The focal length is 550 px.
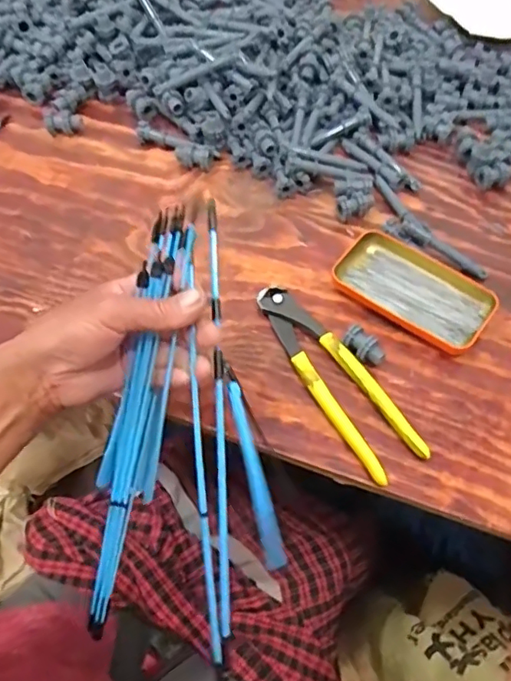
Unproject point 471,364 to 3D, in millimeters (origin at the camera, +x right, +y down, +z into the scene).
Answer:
(195, 23, 488)

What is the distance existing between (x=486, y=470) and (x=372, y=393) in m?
0.11

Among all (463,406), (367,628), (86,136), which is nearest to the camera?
(463,406)

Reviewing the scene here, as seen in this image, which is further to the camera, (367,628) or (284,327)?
(367,628)

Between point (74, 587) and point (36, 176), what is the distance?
1.476ft

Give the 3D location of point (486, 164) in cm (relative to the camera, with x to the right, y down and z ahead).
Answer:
(25.0, -18.6, 60.7)

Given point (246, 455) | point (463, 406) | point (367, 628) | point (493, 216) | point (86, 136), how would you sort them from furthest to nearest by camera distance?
point (367, 628) > point (86, 136) > point (493, 216) > point (463, 406) > point (246, 455)

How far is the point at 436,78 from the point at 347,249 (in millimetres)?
293

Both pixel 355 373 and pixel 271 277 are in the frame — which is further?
pixel 271 277

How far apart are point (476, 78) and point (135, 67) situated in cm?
41.4

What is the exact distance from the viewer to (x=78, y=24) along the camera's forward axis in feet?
2.40

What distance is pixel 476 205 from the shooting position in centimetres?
60.9

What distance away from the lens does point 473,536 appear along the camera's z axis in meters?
0.89

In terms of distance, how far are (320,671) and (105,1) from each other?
83.8 cm

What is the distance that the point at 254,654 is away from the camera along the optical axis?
52.9cm

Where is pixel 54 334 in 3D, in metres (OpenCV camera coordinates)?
(-0.124, -0.002, 0.352)

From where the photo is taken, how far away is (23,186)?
63.2 centimetres

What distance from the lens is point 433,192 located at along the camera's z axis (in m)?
0.61

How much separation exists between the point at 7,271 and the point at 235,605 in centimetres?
40.9

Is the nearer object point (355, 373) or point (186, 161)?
point (355, 373)

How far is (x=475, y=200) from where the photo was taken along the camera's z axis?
0.61 metres

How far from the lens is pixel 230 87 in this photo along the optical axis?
2.167 ft

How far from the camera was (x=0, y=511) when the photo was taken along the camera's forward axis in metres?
0.88
